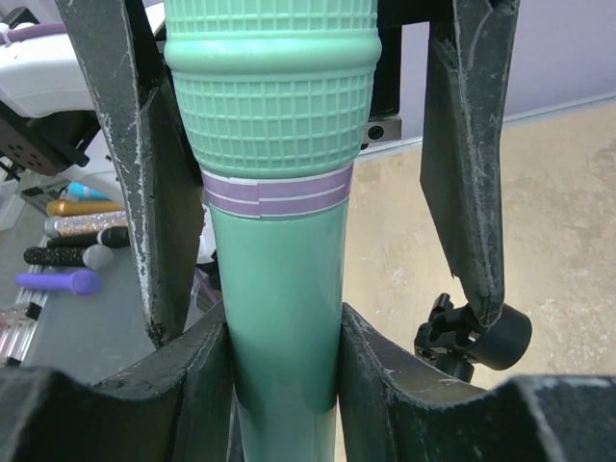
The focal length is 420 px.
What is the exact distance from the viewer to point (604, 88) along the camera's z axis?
2.266ft

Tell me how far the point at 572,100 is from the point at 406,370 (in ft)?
2.584

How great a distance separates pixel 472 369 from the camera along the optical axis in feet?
0.654

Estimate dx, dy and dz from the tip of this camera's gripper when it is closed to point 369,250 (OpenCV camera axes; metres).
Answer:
(0.099, 0.002, 0.492)

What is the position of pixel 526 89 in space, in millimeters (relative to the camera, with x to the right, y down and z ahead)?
(359, -232, 701)

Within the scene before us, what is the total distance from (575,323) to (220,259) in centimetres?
52.2

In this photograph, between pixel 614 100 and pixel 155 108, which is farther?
pixel 614 100

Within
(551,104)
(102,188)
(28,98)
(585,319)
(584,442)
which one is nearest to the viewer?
(584,442)

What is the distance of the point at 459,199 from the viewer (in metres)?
0.108

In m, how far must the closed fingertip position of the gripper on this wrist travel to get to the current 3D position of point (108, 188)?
0.376

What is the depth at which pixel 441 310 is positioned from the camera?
236 mm

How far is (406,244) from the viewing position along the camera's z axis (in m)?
0.624

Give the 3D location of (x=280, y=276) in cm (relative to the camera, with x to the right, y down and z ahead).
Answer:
(-0.6, 1.1, 9.7)

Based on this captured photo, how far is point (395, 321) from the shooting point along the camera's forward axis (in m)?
0.564

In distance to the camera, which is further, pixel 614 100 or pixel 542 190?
pixel 614 100

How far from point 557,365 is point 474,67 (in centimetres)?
48.2

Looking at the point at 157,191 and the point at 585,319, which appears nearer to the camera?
the point at 157,191

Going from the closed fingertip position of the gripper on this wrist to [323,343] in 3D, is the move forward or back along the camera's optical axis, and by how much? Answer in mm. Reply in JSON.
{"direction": "back", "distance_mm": 37}

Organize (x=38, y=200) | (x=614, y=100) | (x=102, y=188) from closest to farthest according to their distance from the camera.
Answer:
1. (x=102, y=188)
2. (x=614, y=100)
3. (x=38, y=200)

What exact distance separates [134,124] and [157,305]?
4.7cm

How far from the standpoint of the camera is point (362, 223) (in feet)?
2.200

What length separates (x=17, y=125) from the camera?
1.162 feet

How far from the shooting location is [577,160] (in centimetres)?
61.0

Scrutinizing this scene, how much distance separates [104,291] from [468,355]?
2.397 ft

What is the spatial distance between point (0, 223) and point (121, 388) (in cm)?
303.8

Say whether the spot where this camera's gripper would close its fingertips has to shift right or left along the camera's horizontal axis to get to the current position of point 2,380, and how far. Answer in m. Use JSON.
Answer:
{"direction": "left", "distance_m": 0.017}

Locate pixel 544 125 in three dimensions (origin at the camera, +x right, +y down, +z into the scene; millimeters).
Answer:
(367, -164, 661)
